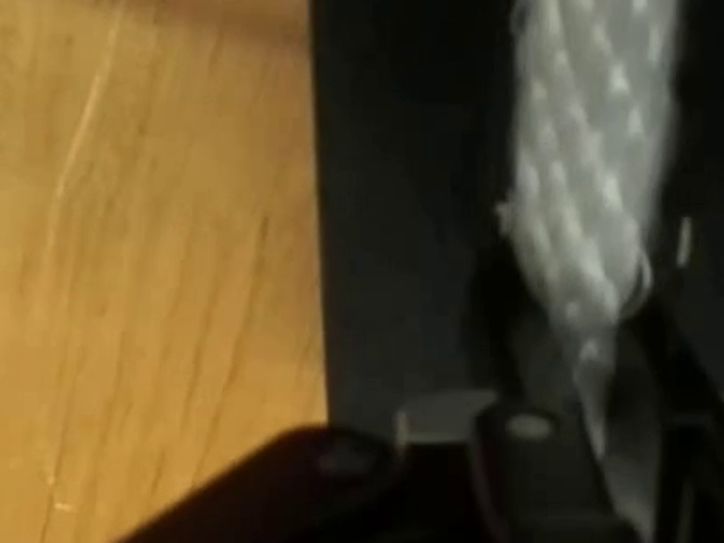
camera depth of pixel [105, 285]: 0.24 meters
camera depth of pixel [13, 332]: 0.25 meters
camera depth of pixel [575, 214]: 0.15 meters
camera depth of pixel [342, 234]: 0.17 meters
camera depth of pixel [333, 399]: 0.18 meters
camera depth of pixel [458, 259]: 0.17 meters
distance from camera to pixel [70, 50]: 0.21 meters
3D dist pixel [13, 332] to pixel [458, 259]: 0.11 meters
